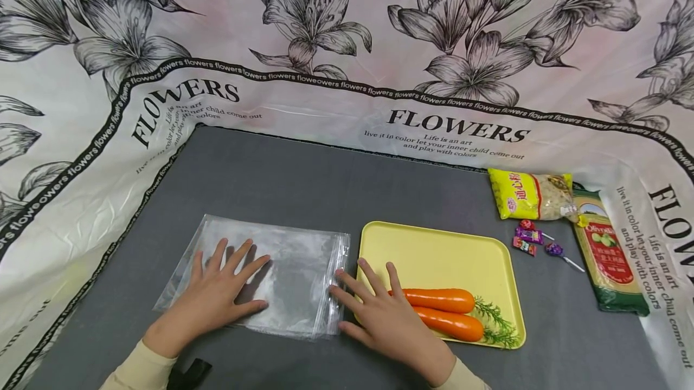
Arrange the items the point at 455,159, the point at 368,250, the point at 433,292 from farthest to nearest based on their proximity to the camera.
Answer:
the point at 455,159 > the point at 368,250 > the point at 433,292

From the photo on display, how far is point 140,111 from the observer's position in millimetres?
463

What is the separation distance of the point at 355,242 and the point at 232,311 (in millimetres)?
251

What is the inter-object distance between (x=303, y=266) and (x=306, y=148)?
32.9 cm

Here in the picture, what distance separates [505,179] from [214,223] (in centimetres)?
65.2

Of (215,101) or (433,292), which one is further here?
(215,101)

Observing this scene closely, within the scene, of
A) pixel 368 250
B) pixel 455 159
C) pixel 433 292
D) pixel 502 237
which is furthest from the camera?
pixel 455 159

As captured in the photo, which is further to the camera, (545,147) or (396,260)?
(545,147)

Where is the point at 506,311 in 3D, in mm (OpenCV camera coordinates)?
(302, 235, 483)

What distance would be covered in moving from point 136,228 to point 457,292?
614 mm

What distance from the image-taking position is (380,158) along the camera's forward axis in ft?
2.21

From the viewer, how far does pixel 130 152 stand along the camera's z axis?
435 millimetres

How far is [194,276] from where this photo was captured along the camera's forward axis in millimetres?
431

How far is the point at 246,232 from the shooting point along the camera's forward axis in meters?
0.54

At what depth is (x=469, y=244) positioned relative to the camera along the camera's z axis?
21.01 inches

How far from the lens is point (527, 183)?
23.63 inches

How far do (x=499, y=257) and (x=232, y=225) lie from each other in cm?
54.7

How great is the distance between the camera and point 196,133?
0.65 metres

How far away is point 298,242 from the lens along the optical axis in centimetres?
53.3

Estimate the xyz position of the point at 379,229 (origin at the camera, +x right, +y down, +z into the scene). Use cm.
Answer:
(7.7, 7.7, 53.3)

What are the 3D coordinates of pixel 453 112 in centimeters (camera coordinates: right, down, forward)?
(23.2, -19.2, 54.6)

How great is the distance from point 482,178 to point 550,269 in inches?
10.12

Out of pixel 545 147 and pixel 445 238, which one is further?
pixel 545 147
